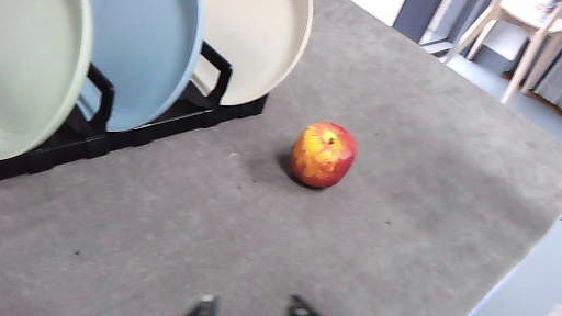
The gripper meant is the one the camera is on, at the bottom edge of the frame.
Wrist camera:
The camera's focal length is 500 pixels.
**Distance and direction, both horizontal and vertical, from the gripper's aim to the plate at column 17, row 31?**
Left: 8.6 inches, up: 2.6 inches

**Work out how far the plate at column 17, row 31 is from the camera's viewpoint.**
~18.3 inches

